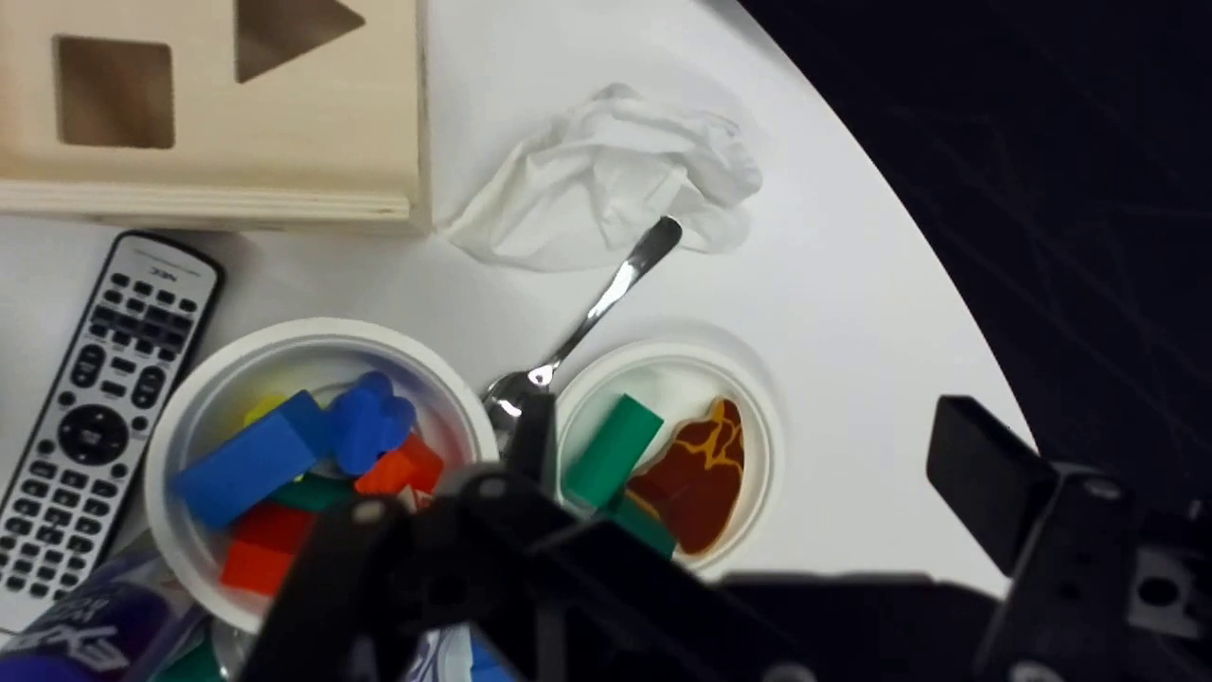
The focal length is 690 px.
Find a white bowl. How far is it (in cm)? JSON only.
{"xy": [313, 353], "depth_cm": 33.2}
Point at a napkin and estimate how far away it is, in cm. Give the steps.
Location: (632, 162)
Opposite edges: (481, 190), (753, 158)
Span in the image = sqrt((753 - 481)^2 + (190 - 158)^2) = 274 px
Physical span ≈ 14.6 cm
Depth = focal length * physical span / span in the image = 690 * 14.6 / 274 = 36.8 cm
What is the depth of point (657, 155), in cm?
36.2
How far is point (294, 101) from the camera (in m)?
0.24
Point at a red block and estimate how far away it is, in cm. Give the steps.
Location: (276, 527)
Opposite edges: (254, 591), (279, 505)
Span in the image = sqrt((279 - 254)^2 + (591 - 505)^2) = 90 px
Physical span ≈ 4.0 cm
Depth = focal length * physical span / span in the image = 690 * 4.0 / 90 = 30.7 cm
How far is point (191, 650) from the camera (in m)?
0.33
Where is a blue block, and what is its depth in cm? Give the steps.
Location: (284, 441)
Opposite edges: (237, 434), (275, 489)
Span in the image = sqrt((275 - 237)^2 + (489 - 434)^2) = 67 px
Physical span ≈ 2.9 cm
Depth = focal length * physical span / span in the image = 690 * 2.9 / 67 = 29.9 cm
